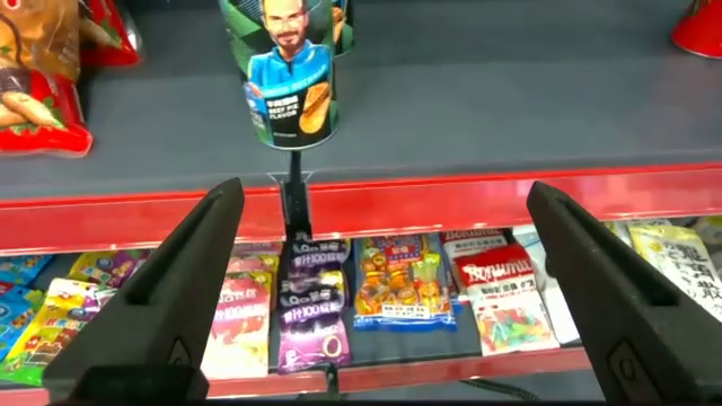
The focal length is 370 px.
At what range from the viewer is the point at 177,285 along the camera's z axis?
8.4 cm

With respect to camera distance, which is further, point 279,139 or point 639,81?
point 639,81

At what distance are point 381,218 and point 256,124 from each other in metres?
0.111

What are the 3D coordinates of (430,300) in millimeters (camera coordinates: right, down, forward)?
(111, 147, 601)

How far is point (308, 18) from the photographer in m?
0.208

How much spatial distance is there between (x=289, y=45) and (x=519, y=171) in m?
0.173

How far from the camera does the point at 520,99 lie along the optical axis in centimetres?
31.3

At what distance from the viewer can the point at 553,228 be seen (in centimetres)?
11.3

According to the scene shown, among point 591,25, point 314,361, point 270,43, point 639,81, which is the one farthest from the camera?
point 314,361

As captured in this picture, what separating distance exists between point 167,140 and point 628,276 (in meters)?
0.293

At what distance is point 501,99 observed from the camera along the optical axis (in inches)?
12.32

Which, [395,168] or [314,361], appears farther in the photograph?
[314,361]

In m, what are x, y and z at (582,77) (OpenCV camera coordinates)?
(0.201, -0.121, 0.336)

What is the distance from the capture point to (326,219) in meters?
0.257

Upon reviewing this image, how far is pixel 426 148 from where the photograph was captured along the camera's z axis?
26.9cm

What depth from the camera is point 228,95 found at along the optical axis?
1.040 feet

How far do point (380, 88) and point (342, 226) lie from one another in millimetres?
136
